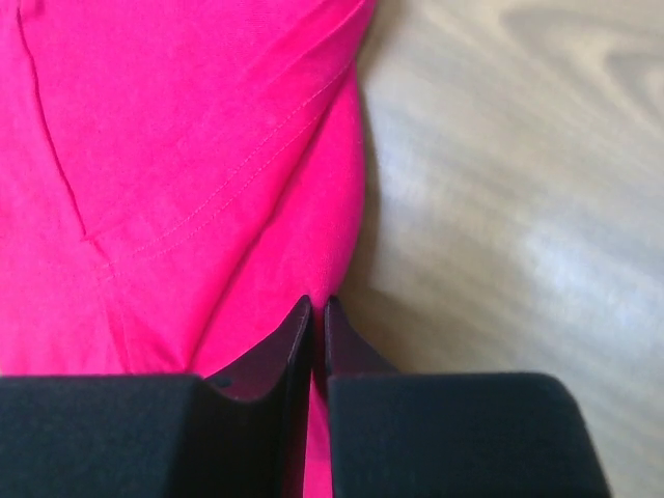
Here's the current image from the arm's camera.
In the comparison between the point at 304,171 and the point at 601,121, the closer to the camera is the point at 601,121.
The point at 3,331 and the point at 173,57 are 19 centimeters apart.
In camera coordinates, the point at 468,330 has a depth of 15 centimeters.
From the point at 304,171 to the point at 477,241 it is 7 centimeters.
The distance from the point at 492,85 to the point at 468,330 is 9 centimeters.
Of the pair the point at 477,241 and the point at 3,331, the one farther out is the point at 3,331.
In this image, the depth of the point at 173,57 is roughly 17 centimeters.
